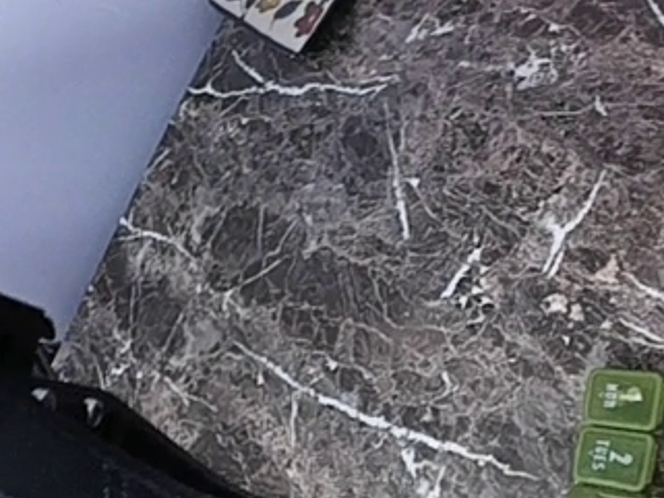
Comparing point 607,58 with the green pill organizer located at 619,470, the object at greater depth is point 607,58.
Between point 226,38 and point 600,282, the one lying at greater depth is point 226,38.
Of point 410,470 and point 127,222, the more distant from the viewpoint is point 127,222.
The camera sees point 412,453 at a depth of 17 inches.
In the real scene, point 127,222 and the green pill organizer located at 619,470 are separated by 23 inches, point to point.
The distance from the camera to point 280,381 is 21 inches.
